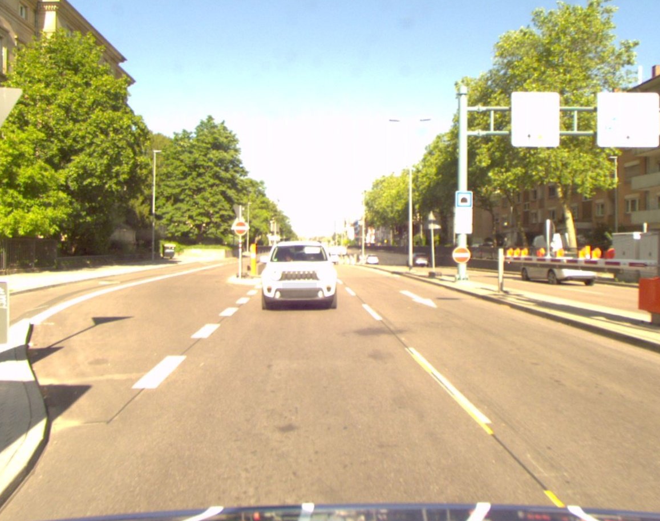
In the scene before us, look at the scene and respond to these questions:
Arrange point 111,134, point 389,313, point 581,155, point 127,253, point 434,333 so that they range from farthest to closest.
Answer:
point 581,155
point 127,253
point 111,134
point 389,313
point 434,333

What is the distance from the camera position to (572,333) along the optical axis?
9.50 meters

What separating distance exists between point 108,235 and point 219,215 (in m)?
20.7

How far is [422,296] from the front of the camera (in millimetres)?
16857

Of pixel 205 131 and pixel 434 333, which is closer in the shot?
pixel 434 333

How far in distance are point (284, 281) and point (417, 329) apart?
3.32m

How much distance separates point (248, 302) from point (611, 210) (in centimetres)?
4359

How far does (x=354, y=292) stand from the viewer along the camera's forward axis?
18286mm

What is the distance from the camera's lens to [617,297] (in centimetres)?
1762

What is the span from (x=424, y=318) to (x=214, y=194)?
42995mm

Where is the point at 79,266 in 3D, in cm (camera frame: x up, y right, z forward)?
(-29, -1359, 2737)

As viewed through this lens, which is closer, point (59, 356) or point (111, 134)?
point (59, 356)

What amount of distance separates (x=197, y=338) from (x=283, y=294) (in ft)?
9.92

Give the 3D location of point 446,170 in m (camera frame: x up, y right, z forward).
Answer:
(9.07, 11.50, 52.51)

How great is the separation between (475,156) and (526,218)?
80.0ft

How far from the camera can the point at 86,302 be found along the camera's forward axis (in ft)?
47.1

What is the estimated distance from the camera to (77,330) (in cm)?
964

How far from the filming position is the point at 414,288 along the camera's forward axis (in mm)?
20150

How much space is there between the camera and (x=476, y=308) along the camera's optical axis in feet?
44.7

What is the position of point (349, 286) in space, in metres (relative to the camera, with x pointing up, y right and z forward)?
(-1.04, 0.75, 21.29)

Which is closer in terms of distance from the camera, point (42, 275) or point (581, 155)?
point (42, 275)

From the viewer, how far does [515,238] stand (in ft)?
216

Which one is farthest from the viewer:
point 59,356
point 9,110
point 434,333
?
point 434,333
